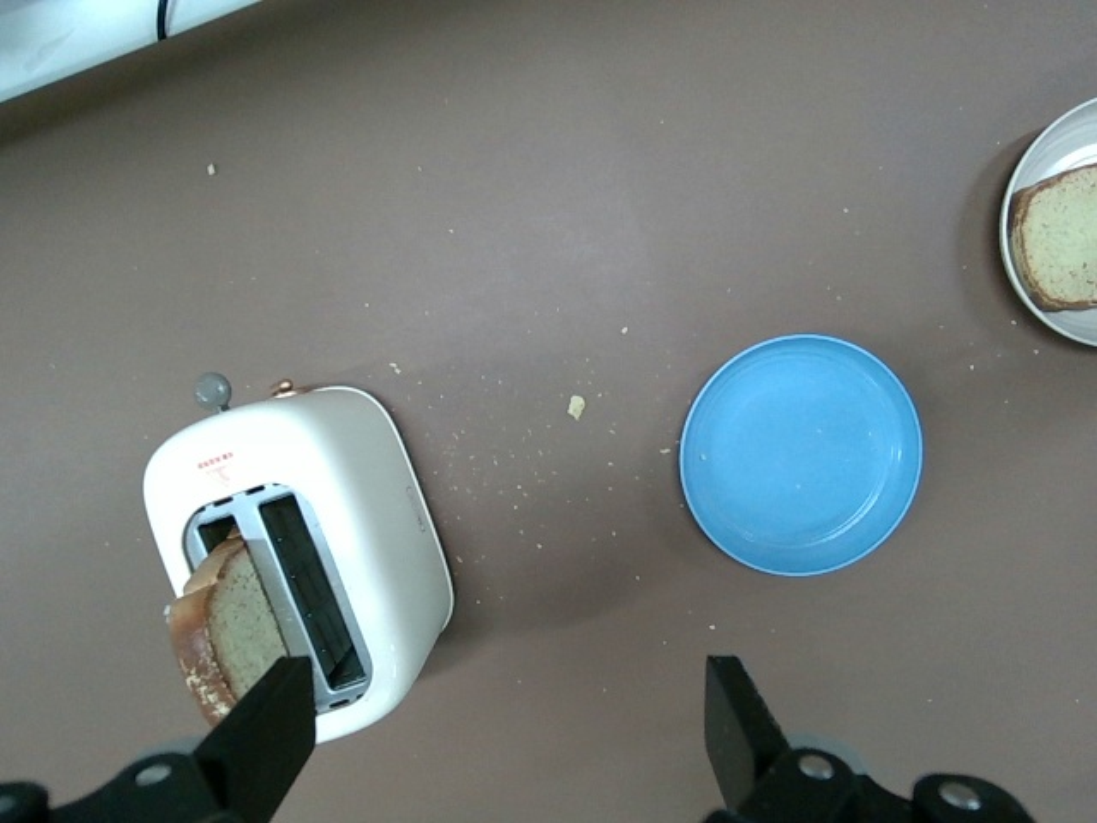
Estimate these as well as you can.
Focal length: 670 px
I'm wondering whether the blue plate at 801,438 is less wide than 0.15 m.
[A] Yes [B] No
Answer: [B] No
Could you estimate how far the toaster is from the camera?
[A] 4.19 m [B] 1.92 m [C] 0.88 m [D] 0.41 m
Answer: [D] 0.41 m
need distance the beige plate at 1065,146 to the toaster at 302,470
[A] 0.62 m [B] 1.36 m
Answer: [A] 0.62 m
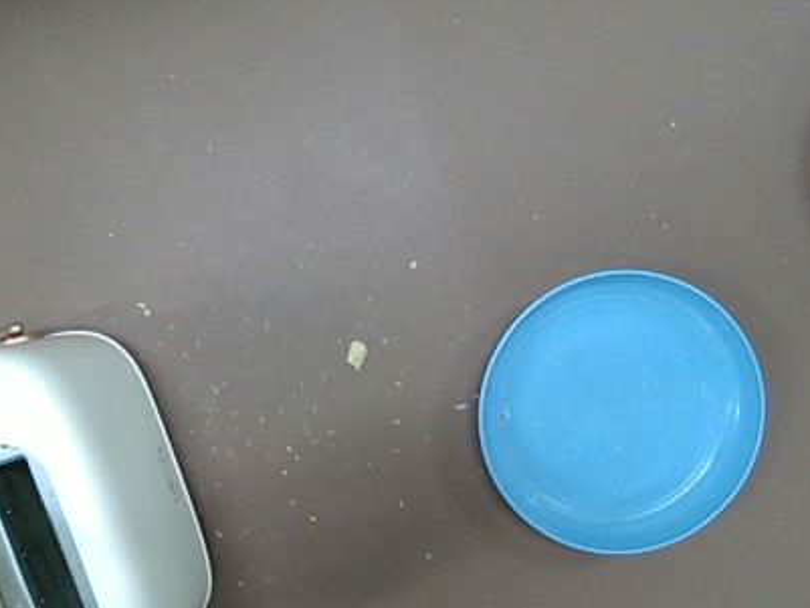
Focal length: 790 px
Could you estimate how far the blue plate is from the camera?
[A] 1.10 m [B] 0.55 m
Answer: [B] 0.55 m
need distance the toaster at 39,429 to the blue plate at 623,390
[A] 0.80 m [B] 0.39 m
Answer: [B] 0.39 m
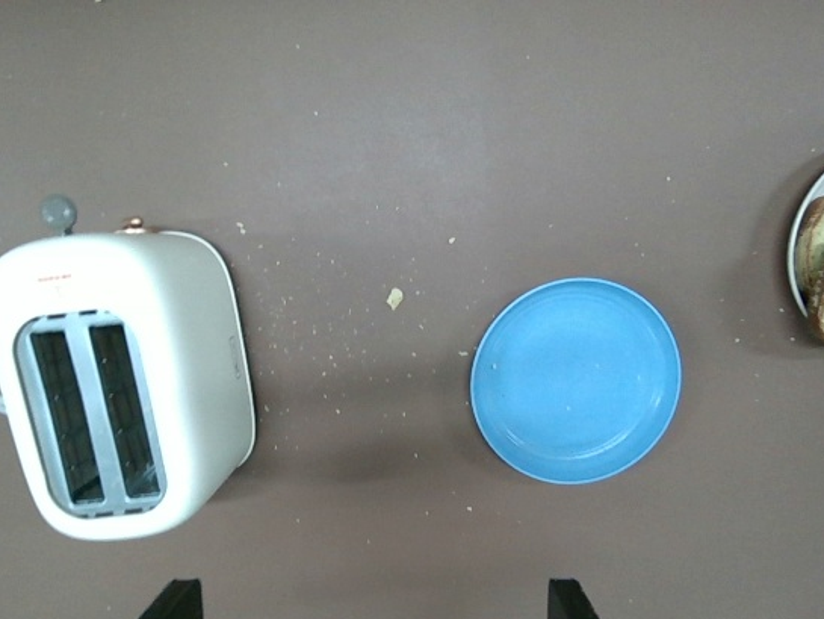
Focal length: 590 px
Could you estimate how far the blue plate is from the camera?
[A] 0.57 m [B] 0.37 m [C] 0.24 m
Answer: [A] 0.57 m
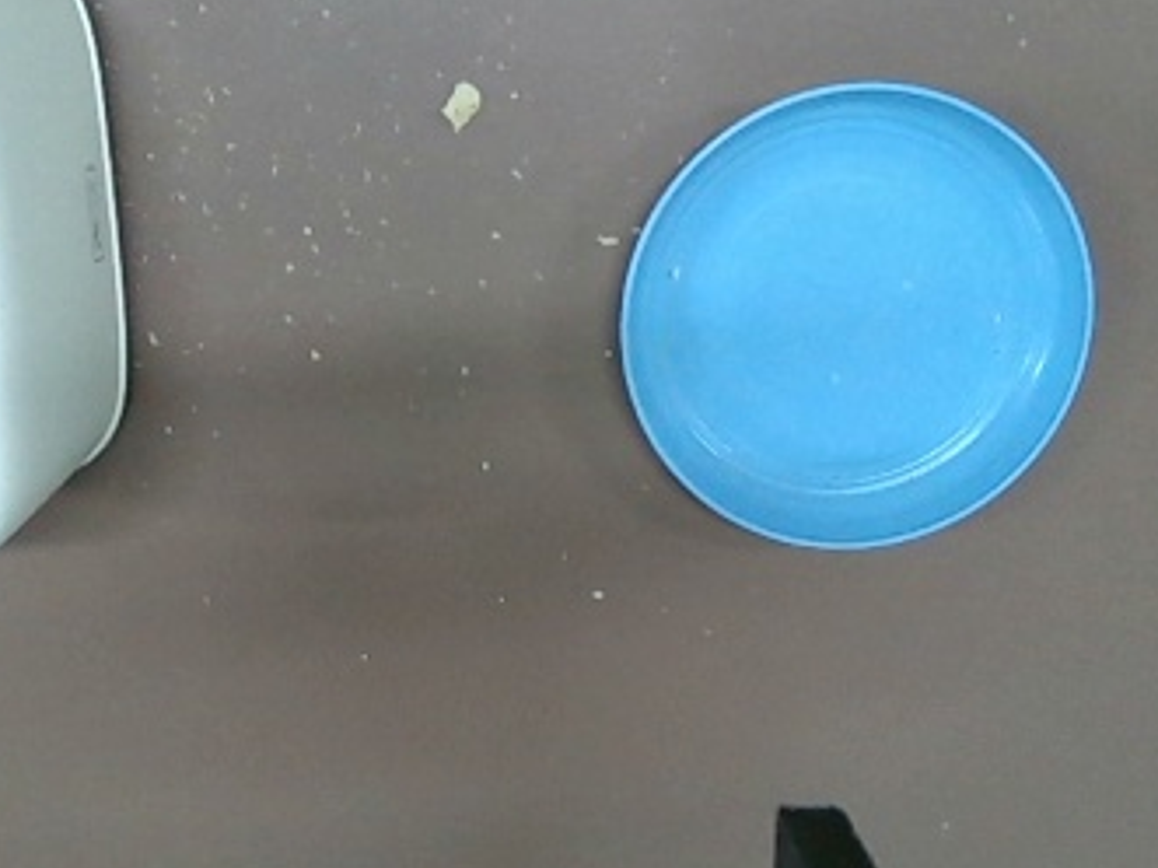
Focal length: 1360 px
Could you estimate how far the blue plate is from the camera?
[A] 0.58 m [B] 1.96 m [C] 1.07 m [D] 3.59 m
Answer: [A] 0.58 m
